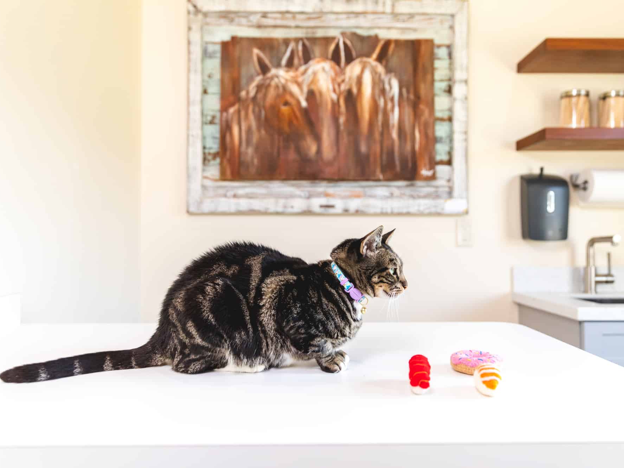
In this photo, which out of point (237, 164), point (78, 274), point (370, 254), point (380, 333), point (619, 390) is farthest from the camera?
point (237, 164)

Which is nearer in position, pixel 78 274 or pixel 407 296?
pixel 78 274

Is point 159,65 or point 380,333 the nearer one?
point 380,333

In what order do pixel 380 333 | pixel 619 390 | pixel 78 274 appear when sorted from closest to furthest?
pixel 619 390
pixel 380 333
pixel 78 274

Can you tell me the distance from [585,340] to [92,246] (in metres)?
1.81

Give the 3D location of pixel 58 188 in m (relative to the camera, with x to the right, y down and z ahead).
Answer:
(-0.81, -0.15, 1.40)

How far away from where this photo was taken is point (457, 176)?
81.3 inches

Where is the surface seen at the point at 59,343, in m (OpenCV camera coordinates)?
(-0.57, 0.25, 1.00)

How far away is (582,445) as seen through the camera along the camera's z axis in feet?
1.62

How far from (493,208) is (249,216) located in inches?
45.9

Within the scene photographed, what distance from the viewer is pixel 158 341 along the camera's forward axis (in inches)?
32.6

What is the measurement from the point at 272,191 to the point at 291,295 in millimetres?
1296

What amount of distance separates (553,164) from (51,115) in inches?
82.5

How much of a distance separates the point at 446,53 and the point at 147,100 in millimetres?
1439

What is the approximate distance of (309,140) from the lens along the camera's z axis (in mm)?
2069

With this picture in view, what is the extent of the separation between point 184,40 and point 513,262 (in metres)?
1.90

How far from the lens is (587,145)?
1.98 metres

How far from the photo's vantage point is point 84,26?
157cm

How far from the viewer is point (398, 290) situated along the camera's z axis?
0.85 meters

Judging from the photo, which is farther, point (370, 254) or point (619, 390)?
point (370, 254)

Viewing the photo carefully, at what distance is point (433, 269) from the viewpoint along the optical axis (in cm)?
209

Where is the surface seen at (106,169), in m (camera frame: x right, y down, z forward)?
(-0.81, -0.26, 1.74)

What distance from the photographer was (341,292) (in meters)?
0.85
